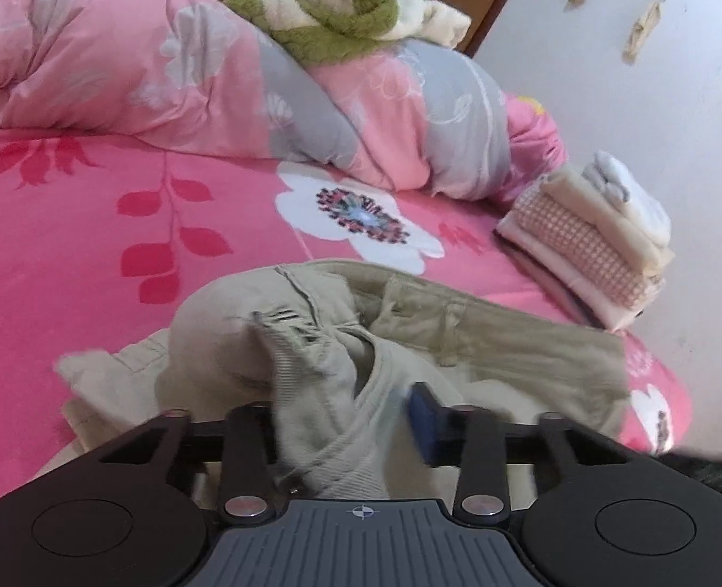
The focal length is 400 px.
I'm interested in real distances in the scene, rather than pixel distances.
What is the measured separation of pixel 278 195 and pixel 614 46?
68.55 inches

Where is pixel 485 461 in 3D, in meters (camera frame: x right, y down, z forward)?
(0.026, 0.035, 0.075)

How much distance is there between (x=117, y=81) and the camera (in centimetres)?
31.9

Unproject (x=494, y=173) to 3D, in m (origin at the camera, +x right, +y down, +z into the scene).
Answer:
(0.259, -0.235, 0.730)

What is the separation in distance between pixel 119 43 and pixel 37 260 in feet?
0.811

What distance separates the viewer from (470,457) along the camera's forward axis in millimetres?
77

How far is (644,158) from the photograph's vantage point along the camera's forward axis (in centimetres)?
122.8

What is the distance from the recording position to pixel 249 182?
45.5 cm

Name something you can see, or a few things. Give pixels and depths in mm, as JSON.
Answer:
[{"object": "white wall", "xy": [657, 78], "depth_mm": 1124}, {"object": "pink flowered bed sheet", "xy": [69, 239], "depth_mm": 246}]

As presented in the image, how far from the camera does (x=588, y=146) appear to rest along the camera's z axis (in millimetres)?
1422

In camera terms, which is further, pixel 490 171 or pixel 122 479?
pixel 490 171

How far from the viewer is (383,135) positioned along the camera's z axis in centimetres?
54.6

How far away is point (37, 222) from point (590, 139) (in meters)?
1.801

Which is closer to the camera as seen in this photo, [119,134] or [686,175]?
[119,134]

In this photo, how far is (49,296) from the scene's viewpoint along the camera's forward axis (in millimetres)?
199

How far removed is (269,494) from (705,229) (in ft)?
5.353

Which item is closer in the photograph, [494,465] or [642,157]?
[494,465]

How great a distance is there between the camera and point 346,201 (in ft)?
1.761
